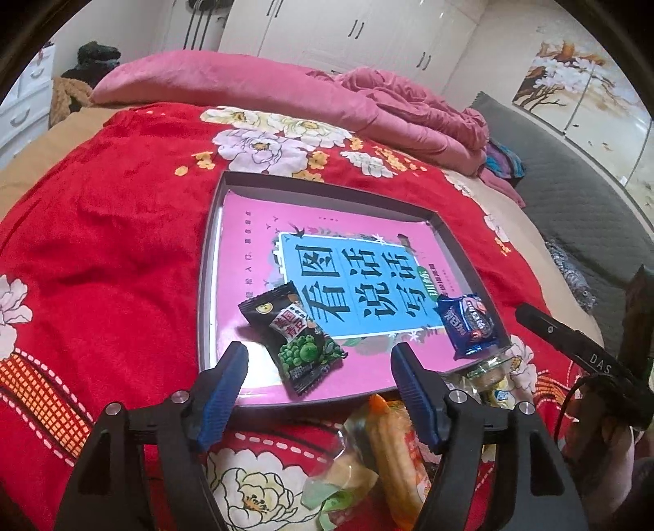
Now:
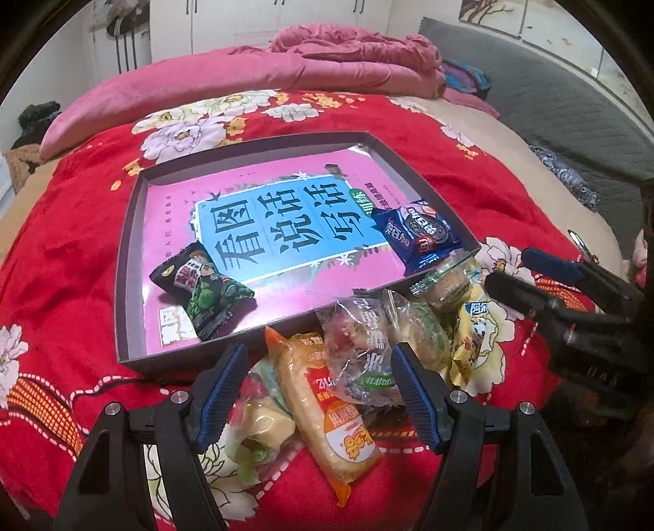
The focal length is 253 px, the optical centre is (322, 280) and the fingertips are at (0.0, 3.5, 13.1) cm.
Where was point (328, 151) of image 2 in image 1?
[400, 220]
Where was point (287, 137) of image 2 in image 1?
[370, 194]
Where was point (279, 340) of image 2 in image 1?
[387, 409]
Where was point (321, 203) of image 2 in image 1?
[396, 274]
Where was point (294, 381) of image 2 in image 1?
[396, 444]
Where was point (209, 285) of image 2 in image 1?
[314, 339]
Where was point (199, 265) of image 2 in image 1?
[304, 314]
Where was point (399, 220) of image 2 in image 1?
[459, 311]
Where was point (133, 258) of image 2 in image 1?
[210, 271]
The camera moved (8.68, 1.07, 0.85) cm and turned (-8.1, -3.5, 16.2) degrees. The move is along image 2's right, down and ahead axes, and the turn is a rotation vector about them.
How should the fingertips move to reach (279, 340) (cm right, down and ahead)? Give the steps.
Same point in image 1: (387, 409)
Lens distortion: too large to triangulate
Estimated depth ~ 13.0 cm
Right of the camera = (x - centre x) * depth / focal length = (279 - 322) * 13.0 / 253 = -2.2 cm
Down from the camera = (y - centre y) * depth / focal length = (340 - 280) * 13.0 / 253 = 3.1 cm
From the fingertips = (right, down, depth) - fingertips = (-2.2, 3.1, 13.0) - (0.0, 3.5, 13.1) = (-2.2, -0.4, -0.1) cm
If I closed now, would that point be between the fingertips? maybe
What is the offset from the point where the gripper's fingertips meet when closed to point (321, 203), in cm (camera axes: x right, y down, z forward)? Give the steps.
Same point in image 1: (396, 274)
Lens distortion: small
With the camera's turn undone = (396, 274) rotated by (8.1, 3.5, -16.2) degrees = (405, 214)
Parallax in x = 405 - 321 = 84 px
Pixels from centre = 405 - 322 = 83 px
Depth = (focal length * move right - pixels from centre * move ahead) / parallax = (253 * 8.68 - 83 * 0.85) / 84 = (2196.04 - 70.55) / 84 = 2125.49 / 84 = 25.3 cm
Right of the camera ~ -0.1 cm
Down from the camera ~ -8.0 cm
From the fingertips = (right, down, depth) - fingertips = (-0.1, -8.0, 25.3) - (0.0, 3.5, 13.1) = (-0.1, -11.5, 12.2) cm
If I closed now, would that point be between the fingertips? no
